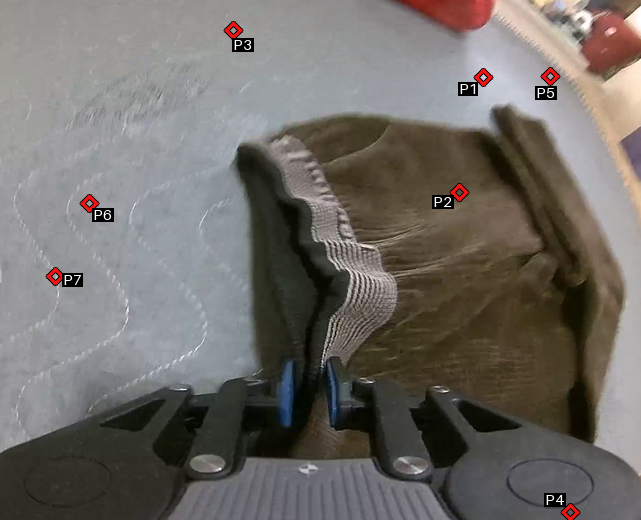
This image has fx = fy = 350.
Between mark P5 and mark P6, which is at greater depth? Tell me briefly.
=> Looks like mark P5.
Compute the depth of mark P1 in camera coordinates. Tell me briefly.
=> Mark P1 sits about 23.7 in away.
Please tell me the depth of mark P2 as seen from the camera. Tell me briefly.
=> The camera is 13.3 in from mark P2.
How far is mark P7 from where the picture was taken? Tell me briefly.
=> Around 7.6 in.
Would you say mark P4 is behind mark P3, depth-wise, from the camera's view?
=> no
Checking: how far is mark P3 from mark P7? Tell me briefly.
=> My estimate is 14.2 in.
